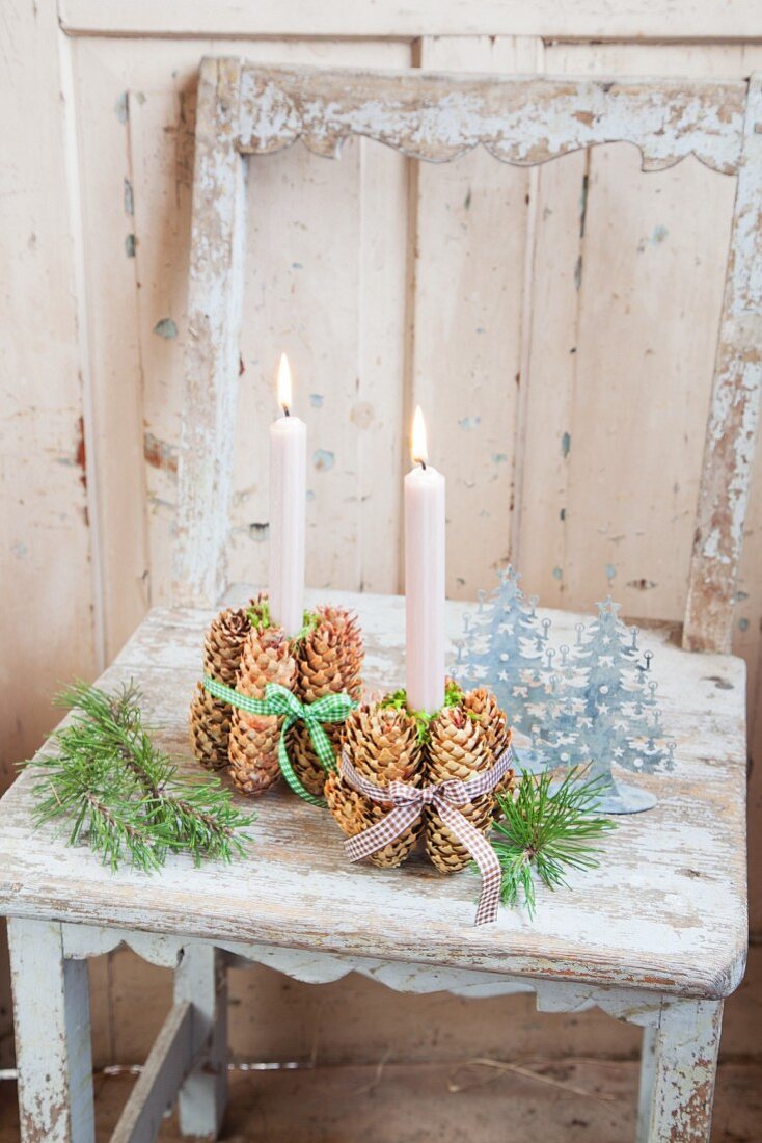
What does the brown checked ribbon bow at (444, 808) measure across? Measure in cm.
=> Roughly 10.3 centimetres.
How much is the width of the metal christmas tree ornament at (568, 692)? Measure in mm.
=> Roughly 110 millimetres.
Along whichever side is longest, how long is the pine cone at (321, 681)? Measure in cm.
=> Roughly 11.4 centimetres.
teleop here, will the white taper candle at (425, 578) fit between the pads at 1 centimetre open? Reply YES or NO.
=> NO.
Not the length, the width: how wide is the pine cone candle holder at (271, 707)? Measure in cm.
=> Roughly 9.1 centimetres.
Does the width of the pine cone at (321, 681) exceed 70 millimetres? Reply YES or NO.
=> NO.
